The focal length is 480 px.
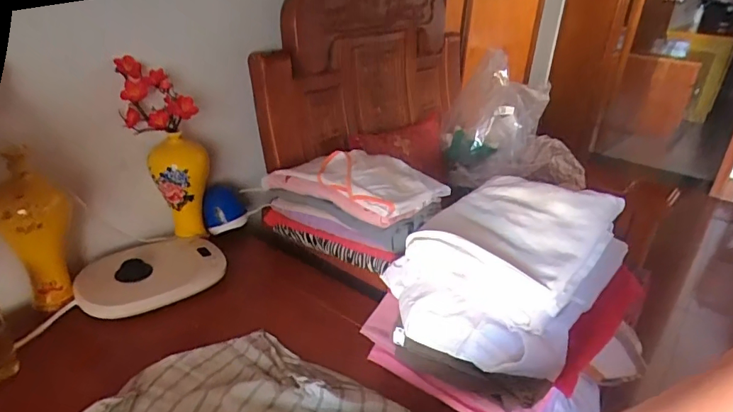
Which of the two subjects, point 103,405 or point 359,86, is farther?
point 359,86

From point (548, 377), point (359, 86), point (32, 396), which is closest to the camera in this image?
point (548, 377)

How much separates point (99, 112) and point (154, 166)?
0.376 ft

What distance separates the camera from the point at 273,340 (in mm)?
676

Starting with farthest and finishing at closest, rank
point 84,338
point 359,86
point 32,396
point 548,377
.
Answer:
point 359,86
point 84,338
point 32,396
point 548,377

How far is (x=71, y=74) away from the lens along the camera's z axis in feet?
2.258

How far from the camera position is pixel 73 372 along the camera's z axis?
625mm

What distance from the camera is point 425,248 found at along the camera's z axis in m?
0.580

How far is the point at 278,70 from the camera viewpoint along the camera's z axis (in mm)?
853

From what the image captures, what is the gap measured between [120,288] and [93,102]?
28.5 cm

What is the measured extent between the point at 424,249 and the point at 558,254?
156 millimetres

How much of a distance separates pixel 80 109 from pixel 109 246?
0.691 feet

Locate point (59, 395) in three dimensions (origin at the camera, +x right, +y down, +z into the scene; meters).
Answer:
(-0.385, 0.237, 0.598)

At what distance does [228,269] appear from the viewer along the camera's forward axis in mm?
810

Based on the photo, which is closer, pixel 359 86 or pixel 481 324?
pixel 481 324

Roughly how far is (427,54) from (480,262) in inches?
33.69

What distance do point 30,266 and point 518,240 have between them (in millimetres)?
675

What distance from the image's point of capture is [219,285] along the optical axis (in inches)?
30.80

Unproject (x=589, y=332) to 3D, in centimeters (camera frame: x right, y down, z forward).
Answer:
(25.8, 14.7, 55.6)

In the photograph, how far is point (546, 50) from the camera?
2.597 metres

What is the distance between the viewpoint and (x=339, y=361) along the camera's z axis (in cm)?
65.3

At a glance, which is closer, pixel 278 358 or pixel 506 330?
pixel 506 330

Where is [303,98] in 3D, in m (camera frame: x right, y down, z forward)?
(-0.118, -0.201, 0.894)
